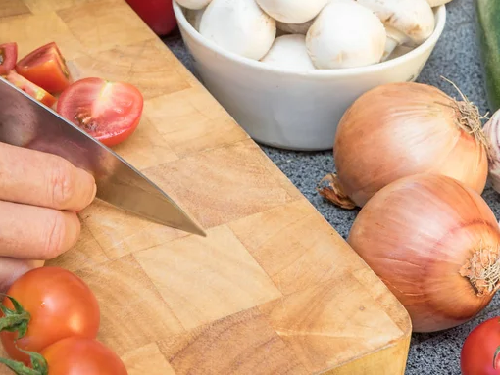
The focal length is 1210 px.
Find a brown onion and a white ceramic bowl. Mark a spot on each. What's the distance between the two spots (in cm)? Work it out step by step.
Brown onion: at (405, 141), depth ≈ 66.7 cm
White ceramic bowl: at (293, 92), depth ≈ 71.5 cm
Difference in the image plane ≈ 6.6 cm
Depth difference = 71.5 - 66.7 = 4.8 cm
Distance = √(difference in the image plane² + depth difference²) = √(6.6² + 4.8²) = 8.2 cm
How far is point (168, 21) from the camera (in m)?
0.854
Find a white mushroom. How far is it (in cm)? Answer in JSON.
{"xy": [345, 36], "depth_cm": 69.1}
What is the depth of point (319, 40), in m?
0.697
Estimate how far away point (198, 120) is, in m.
0.707
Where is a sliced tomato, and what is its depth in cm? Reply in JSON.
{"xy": [103, 109], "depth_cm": 68.5}
